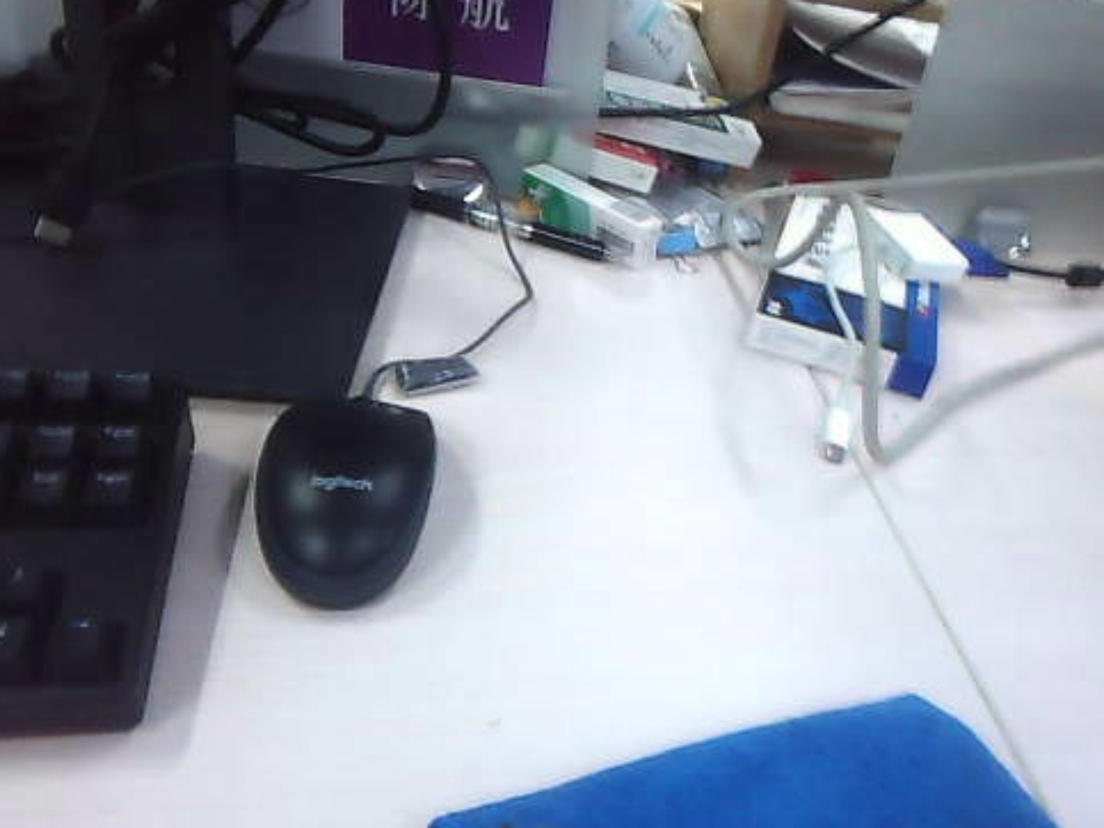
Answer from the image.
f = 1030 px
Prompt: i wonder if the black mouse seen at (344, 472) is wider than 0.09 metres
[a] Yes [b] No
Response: b

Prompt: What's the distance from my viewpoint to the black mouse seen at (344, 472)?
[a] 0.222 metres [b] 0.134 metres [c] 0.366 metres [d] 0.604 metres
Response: c

